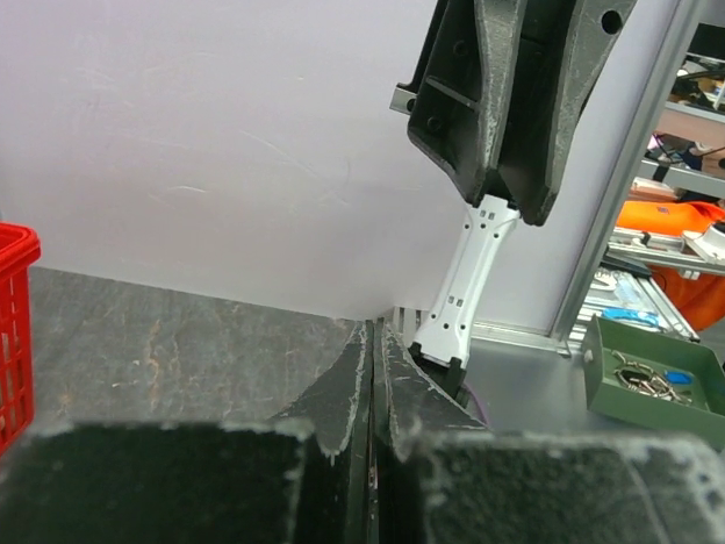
[request] What's the z-distance of point x=607, y=120 from the camera?
1) 154.8 cm
2) 70.5 cm
[reply] 2)
[request] the depth at point x=164, y=102?
1) 77.2 cm
2) 40.8 cm
[reply] 1)
[request] Which is the closer of the two, point x=600, y=26 or point x=502, y=413?
1) point x=600, y=26
2) point x=502, y=413
[reply] 1)
[request] camera to point x=544, y=505 longer than camera to point x=357, y=267?
1) Yes
2) No
[reply] 2)
[request] camera to point x=306, y=312 distance pls
1) 91.1 cm
2) 140.0 cm
[reply] 1)
